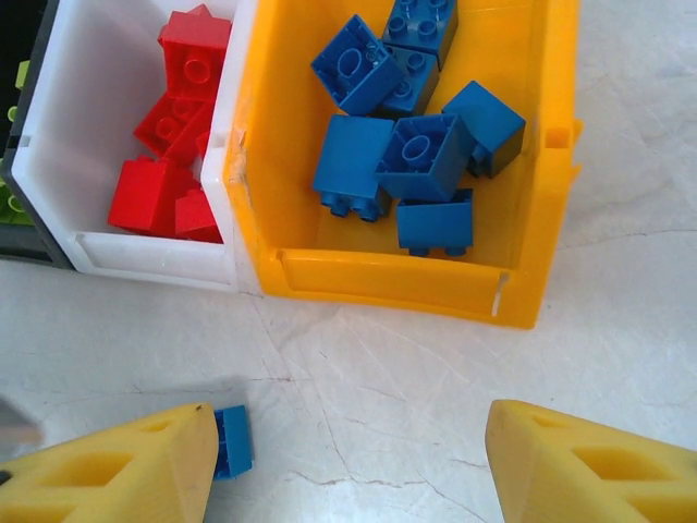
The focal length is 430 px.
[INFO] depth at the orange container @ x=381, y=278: 176 mm
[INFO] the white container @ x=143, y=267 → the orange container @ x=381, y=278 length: 128 mm
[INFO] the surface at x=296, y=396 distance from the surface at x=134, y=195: 141 mm
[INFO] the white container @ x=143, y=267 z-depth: 222 mm
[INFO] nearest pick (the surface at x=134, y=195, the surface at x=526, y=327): The surface at x=526, y=327
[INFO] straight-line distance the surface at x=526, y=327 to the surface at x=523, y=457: 99 mm
